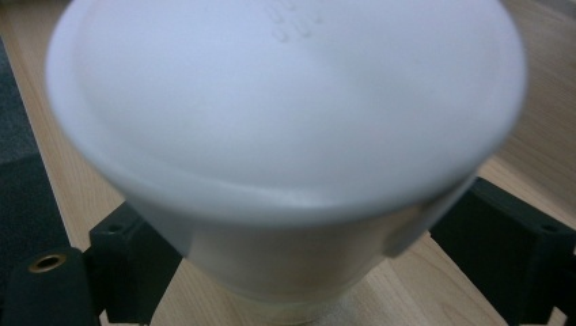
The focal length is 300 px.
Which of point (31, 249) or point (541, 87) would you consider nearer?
point (31, 249)

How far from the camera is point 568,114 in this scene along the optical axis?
0.756 ft

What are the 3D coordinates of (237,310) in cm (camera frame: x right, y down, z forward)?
(-2.7, 7.9, 15.8)

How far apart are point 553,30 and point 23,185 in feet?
1.586

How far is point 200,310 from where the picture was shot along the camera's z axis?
15.7cm

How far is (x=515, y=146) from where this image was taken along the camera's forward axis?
0.702 ft

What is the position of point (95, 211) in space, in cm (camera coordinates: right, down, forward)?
(-11.6, 2.9, 17.8)

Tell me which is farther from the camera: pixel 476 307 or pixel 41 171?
pixel 41 171

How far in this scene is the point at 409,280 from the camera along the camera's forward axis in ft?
0.540

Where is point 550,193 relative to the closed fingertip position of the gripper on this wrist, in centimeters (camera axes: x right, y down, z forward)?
(16.5, 1.4, 8.1)

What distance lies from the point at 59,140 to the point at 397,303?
0.239m

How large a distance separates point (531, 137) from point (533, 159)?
2.1 cm

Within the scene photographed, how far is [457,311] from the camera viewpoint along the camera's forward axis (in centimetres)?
15.6

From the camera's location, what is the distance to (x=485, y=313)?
15.6cm

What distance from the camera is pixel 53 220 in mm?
195

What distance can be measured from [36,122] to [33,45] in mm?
91

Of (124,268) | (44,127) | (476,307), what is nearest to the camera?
(124,268)

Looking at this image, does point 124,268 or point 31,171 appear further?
point 31,171

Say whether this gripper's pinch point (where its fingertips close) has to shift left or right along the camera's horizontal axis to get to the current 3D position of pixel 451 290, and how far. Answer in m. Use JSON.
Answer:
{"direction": "right", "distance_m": 0.082}

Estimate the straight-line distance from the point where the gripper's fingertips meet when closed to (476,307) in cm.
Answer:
12.5

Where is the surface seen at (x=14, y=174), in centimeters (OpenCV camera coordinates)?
(-20.2, 0.9, 21.7)

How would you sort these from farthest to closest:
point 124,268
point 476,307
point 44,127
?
point 44,127 → point 476,307 → point 124,268

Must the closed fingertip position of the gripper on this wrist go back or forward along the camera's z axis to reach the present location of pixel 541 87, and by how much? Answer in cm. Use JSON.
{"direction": "forward", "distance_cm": 13.5}

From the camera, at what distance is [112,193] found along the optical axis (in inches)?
7.19

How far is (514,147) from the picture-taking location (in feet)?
0.699

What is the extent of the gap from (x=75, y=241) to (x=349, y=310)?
16.0cm
